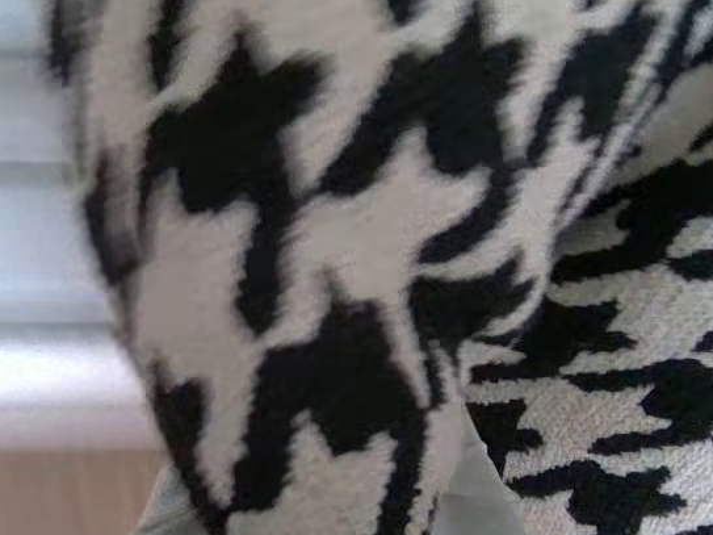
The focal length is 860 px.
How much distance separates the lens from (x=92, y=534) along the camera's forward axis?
304 millimetres

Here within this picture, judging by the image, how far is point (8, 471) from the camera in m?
0.29

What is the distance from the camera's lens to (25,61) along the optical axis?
0.741 ft

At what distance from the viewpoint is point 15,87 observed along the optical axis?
226 millimetres
